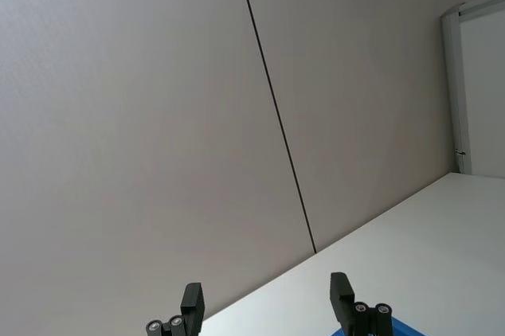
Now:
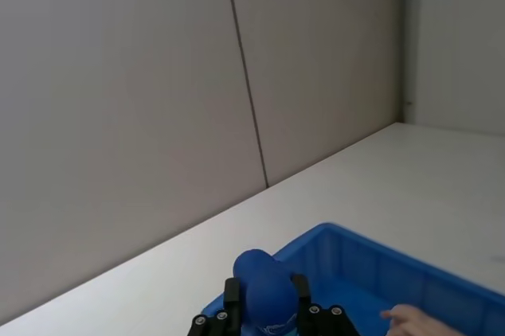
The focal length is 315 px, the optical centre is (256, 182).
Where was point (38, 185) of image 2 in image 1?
[105, 268]
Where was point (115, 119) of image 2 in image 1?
[169, 203]
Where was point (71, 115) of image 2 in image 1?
[132, 204]
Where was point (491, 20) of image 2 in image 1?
out of view
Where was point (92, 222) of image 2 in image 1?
[150, 298]
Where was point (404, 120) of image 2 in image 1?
[459, 170]
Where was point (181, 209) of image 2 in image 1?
[230, 279]
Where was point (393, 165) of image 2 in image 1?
[449, 225]
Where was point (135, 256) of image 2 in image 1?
hidden
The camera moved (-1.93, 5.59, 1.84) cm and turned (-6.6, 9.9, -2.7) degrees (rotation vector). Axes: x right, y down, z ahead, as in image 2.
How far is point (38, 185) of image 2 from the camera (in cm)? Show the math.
In image 1: (105, 268)
Lens distortion: small
With the camera's turn undone = (105, 268) rotated by (6.6, -9.9, 2.7) degrees = (33, 228)
Shift in y = 228 - 185 = 43 px
Pixels from centre = 228 - 182 = 46 px
Depth = (focal length * move down - pixels from centre * move ahead) / shift = (315 * 5.59 - 46 * 1.84) / 43 = (1760.85 - 84.64) / 43 = 1676.21 / 43 = 39.0 cm
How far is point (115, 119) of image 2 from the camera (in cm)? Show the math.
In image 1: (169, 203)
Lens distortion: small
With the camera's turn undone = (169, 203) rotated by (6.6, -9.9, 2.7) degrees = (107, 161)
Shift in y = 161 - 119 = 42 px
Pixels from centre = 161 - 182 = -21 px
Depth = (focal length * move down - pixels from centre * move ahead) / shift = (315 * 5.59 - (-21) * 1.84) / 42 = (1760.85 - (-38.64)) / 42 = 1799.49 / 42 = 42.8 cm
